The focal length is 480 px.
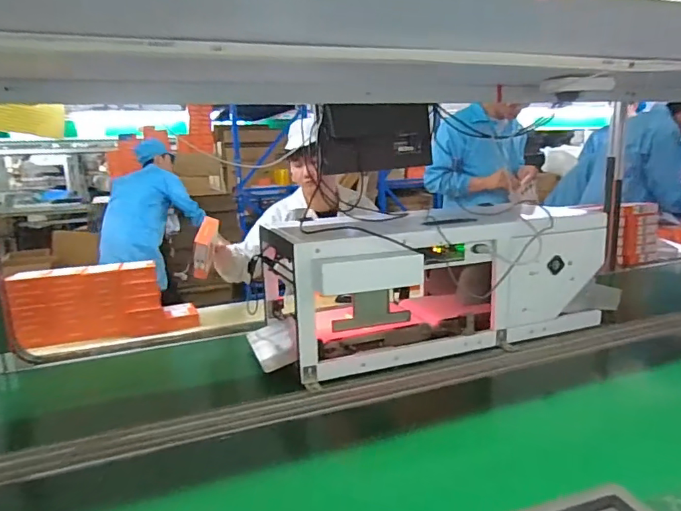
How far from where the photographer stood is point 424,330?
4.019ft

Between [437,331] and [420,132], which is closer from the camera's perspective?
[437,331]

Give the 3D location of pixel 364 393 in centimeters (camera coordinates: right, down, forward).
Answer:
(5.3, 30.5, 106.0)

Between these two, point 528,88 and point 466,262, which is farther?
point 528,88

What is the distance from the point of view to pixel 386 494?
908 millimetres

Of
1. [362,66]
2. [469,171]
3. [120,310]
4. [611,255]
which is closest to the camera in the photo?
[120,310]

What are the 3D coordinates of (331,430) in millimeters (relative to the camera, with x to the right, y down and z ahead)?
(-23, 433, 1186)

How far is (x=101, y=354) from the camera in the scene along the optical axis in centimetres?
133.6

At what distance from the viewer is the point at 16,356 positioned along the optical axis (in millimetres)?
1213

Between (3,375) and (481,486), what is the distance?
116.4 centimetres

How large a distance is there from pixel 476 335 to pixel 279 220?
897 millimetres

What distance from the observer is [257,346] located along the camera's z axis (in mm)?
1274

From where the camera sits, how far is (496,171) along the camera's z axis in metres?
2.22

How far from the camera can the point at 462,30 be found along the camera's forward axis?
1451 millimetres

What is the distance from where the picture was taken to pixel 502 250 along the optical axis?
3.826ft

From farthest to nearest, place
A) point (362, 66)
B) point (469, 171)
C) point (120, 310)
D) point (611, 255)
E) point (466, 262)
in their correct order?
point (469, 171), point (611, 255), point (362, 66), point (120, 310), point (466, 262)

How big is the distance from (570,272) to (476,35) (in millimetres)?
763

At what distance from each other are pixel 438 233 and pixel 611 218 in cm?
111.1

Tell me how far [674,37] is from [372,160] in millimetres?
825

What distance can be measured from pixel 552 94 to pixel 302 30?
81.3 cm

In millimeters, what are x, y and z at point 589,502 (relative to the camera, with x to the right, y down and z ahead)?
(318, 316, 613)

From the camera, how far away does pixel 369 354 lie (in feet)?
3.77
